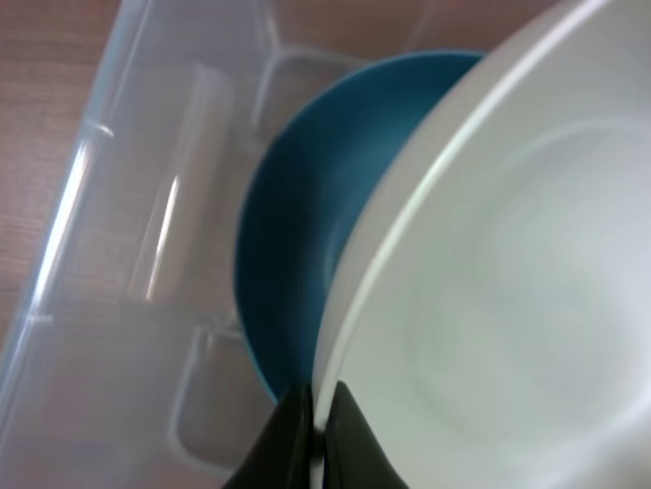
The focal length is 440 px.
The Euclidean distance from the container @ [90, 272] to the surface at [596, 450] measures 25.4 centimetres.
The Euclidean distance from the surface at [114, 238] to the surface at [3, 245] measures 6.2 centimetres.
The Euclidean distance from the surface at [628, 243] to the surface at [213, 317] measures 19.3 centimetres.
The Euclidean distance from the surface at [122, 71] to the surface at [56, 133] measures 5.4 centimetres.
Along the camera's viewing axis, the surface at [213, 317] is 24.2 centimetres out.
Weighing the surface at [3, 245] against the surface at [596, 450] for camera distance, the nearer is the surface at [596, 450].
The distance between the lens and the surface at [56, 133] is 25.7 centimetres.
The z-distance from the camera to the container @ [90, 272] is 24.3 centimetres.
